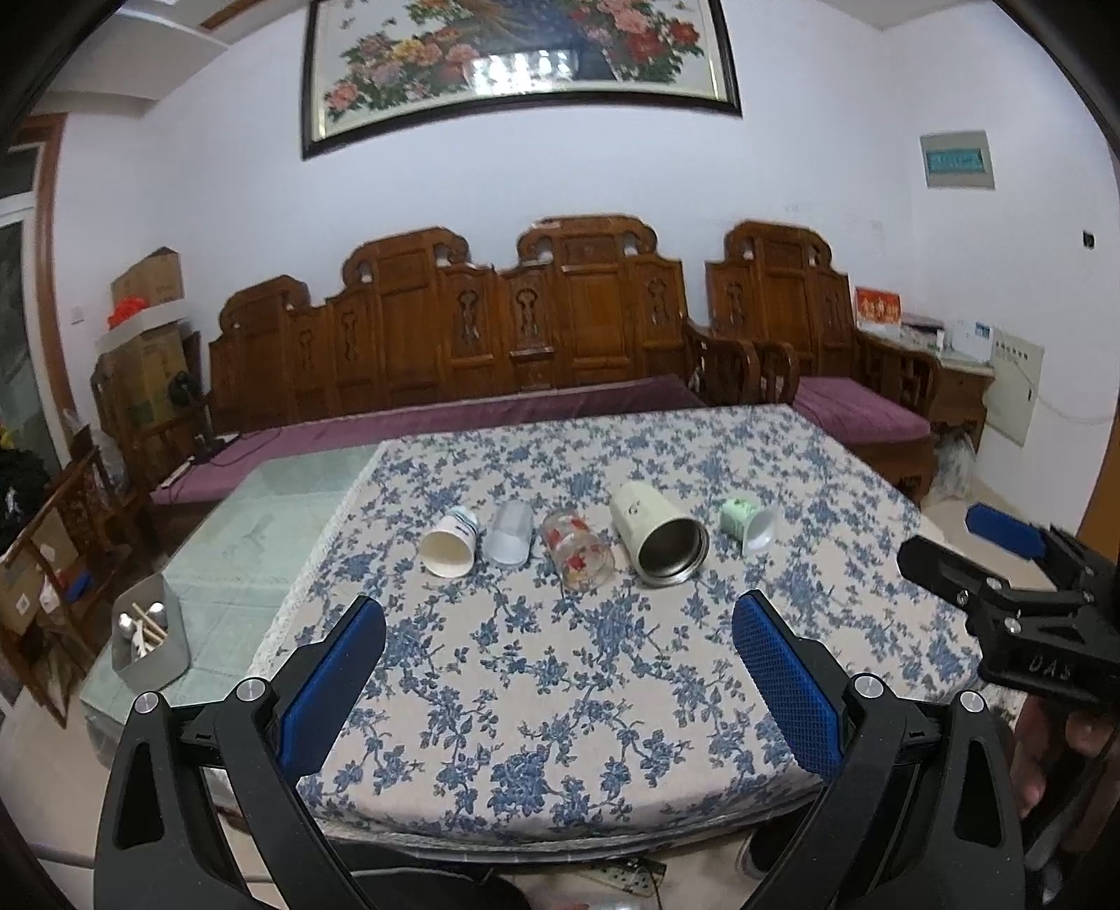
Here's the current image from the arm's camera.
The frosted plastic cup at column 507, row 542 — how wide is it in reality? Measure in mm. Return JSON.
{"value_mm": 56}

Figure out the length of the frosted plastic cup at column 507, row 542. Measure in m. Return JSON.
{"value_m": 0.092}

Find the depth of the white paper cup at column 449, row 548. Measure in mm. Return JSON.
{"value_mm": 517}

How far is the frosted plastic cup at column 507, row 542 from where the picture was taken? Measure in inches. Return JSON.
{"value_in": 20.7}

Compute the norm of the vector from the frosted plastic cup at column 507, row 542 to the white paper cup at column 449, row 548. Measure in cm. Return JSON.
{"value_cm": 7.4}

